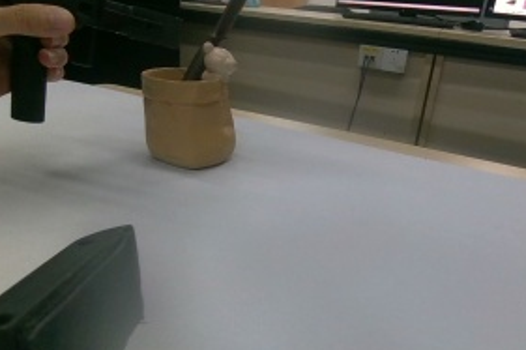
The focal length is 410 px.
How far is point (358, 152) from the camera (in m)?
0.435
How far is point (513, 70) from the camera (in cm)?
132.2
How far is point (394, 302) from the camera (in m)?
0.231
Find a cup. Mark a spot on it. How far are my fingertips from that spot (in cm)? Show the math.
Where the fingertips would meet: pixel (332, 235), depth ≈ 11.2 cm
Cup: pixel (189, 126), depth ≈ 35.2 cm
Forward = object depth - fingertip depth = 35.2 - 11.2 = 24.0 cm
Right of the fingertips ≈ -10.5 cm
Down from the fingertips ≈ -8.0 cm
Distance = sqrt(forward^2 + right^2 + down^2) = sqrt(24.0^2 + (-10.5)^2 + (-8.0)^2) = 27.4 cm
